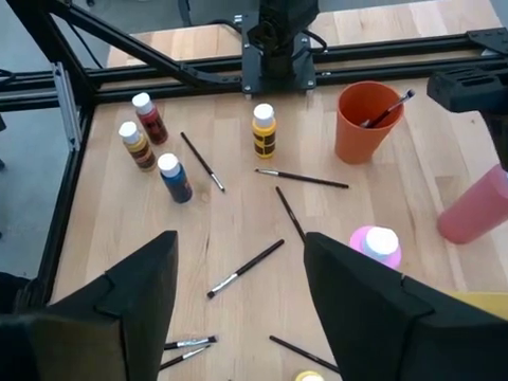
> From the camera's view, which side of the cup, right or left, is nearer to the gripper?
left
> Does the right half of the photo contain less or more of the cup than the left half?
more
